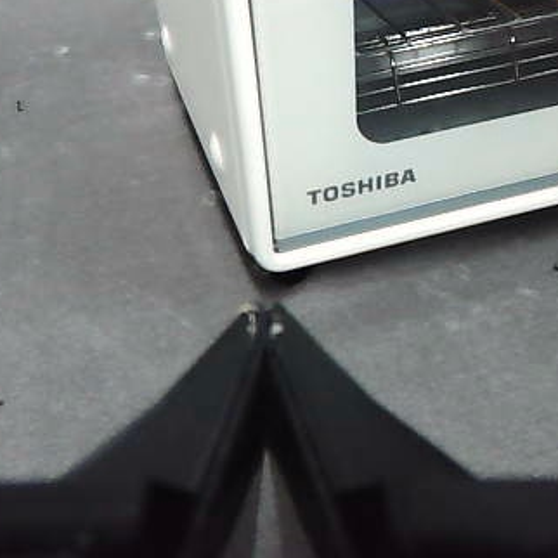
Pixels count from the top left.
How far is the oven at (201, 14) in front of your fingers, counting only the direction they point?
[A] 18.7 inches
[B] 6.6 inches
[C] 11.1 inches
Answer:
B
up or down in the cam view to aim at the oven at (201, 14)
[A] up
[B] down
Answer:
A
gripper to the oven at (201, 14): go left or go right?
[A] right
[B] left
Answer:
B
